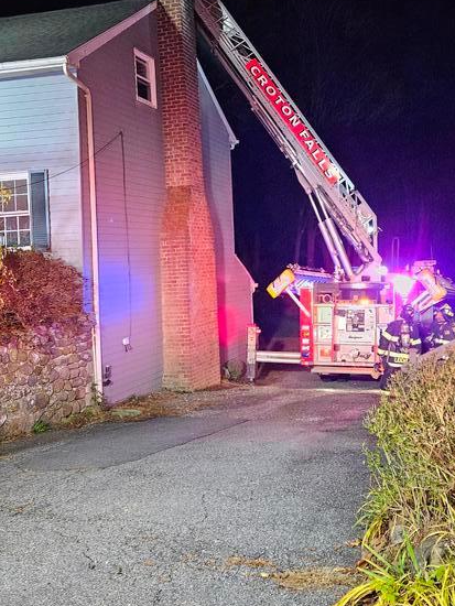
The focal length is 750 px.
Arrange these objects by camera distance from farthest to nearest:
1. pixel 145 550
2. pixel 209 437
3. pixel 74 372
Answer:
pixel 74 372 > pixel 209 437 > pixel 145 550

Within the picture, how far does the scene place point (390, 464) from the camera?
5449 millimetres

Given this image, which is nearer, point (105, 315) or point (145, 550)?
point (145, 550)

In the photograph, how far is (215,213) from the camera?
18088 mm

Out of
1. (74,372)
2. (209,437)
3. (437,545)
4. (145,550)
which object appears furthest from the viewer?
(74,372)

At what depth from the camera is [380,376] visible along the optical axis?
1459 centimetres

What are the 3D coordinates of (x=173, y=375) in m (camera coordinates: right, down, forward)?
(-1.06, 1.41, 14.97)

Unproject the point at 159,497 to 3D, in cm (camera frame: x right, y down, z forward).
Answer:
(-61, 176, 694)

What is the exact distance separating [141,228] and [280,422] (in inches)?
207

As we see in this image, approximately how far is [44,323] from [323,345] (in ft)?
20.8

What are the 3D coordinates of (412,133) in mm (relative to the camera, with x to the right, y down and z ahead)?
(8585, -7850, 33990)

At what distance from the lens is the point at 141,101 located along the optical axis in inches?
559

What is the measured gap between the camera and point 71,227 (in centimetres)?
1225

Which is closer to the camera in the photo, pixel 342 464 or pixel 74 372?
pixel 342 464

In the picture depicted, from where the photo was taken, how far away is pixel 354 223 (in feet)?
51.9

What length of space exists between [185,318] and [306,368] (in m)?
4.22

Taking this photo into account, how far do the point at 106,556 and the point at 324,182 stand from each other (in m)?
11.4

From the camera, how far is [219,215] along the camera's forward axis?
18.5 metres

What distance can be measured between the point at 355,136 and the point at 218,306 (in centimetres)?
1825

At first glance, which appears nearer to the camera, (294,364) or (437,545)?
(437,545)

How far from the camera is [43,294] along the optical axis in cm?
1142

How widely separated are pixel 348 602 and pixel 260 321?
25.4 m

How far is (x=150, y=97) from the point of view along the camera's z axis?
14685 millimetres
